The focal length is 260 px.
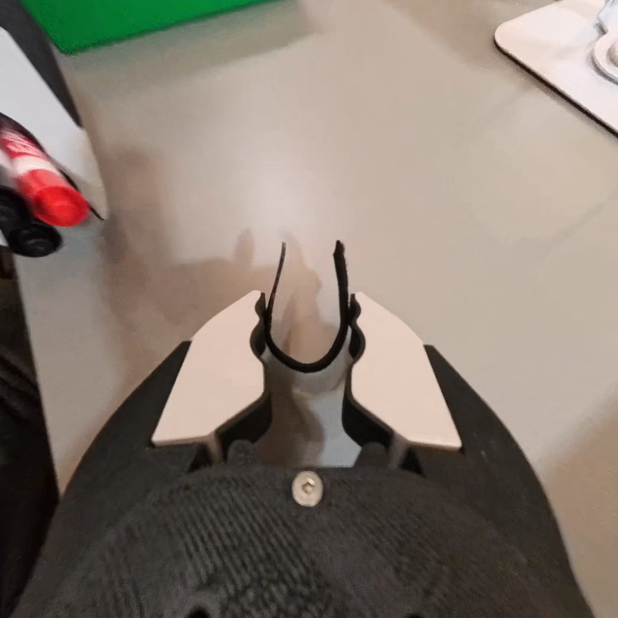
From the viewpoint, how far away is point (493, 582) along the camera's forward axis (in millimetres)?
40

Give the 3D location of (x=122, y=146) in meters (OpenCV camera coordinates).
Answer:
(-0.165, -0.144, 0.229)

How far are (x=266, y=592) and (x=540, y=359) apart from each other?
0.190m

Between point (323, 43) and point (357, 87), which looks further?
point (323, 43)

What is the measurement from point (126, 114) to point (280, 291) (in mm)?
237

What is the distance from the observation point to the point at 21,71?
12.4cm

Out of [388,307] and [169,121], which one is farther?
[169,121]

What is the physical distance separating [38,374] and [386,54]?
0.401 meters

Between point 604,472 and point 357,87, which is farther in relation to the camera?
point 357,87

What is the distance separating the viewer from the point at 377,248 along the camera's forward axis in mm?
188

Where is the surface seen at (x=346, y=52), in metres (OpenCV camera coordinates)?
(0.038, -0.262, 0.265)

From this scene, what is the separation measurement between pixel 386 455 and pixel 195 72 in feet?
1.191

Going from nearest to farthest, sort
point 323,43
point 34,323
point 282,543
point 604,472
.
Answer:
1. point 282,543
2. point 604,472
3. point 34,323
4. point 323,43

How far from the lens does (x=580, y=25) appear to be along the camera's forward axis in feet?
0.858

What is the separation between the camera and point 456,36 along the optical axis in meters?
0.269

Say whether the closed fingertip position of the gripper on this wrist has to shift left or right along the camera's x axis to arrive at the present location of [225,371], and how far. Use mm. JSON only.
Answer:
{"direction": "left", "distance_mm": 26}

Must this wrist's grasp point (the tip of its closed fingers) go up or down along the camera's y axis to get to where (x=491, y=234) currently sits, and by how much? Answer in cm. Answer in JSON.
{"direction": "up", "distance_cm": 4.7}

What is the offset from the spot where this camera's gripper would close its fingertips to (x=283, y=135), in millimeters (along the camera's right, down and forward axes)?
(-22, -146, 83)

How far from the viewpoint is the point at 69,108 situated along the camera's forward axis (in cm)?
14.2

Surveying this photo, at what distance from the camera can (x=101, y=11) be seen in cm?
25.7

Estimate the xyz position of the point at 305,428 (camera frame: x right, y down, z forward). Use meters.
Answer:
(-0.002, 0.069, 0.149)

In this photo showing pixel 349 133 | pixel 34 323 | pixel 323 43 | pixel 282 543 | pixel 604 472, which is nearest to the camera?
pixel 282 543

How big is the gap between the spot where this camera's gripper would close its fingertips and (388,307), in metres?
0.060

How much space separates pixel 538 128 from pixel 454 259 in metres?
0.158

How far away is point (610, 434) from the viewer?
0.142 metres

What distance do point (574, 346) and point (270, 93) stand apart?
31.6 cm

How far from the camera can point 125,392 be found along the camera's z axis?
0.521ft
